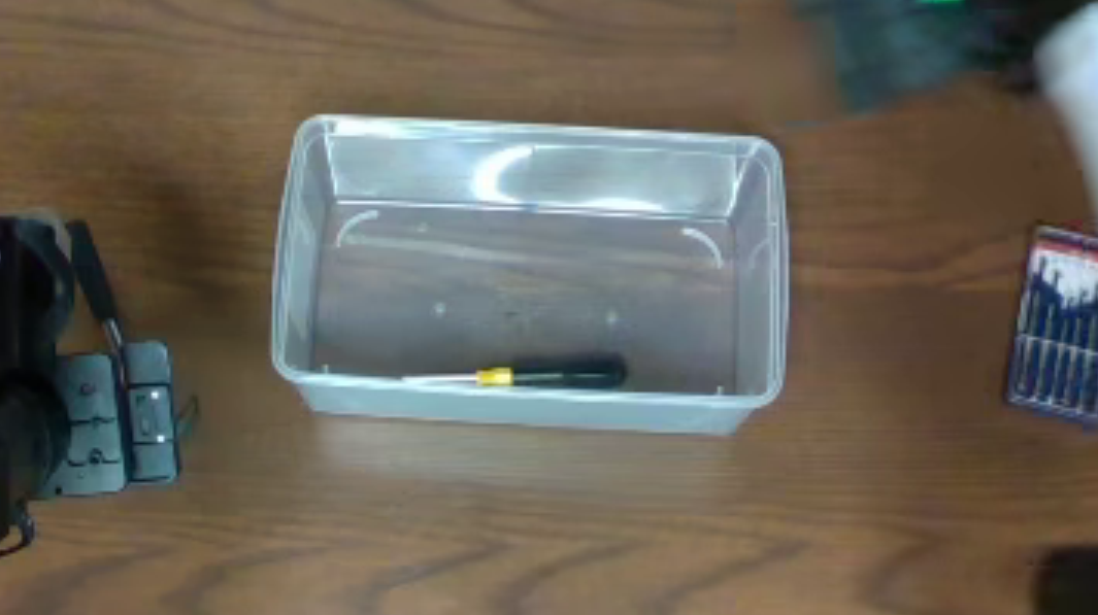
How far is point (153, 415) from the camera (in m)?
0.651
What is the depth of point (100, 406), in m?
0.629
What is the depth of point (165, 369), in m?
0.654
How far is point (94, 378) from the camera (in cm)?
62.8
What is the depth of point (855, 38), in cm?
66.5
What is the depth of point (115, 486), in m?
0.634
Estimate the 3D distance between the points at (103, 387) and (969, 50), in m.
0.410
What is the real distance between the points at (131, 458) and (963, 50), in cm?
41.7
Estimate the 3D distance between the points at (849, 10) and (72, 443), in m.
0.411
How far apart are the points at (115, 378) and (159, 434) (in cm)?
3.8
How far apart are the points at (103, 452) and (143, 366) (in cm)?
4.7
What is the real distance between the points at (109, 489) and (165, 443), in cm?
3.5
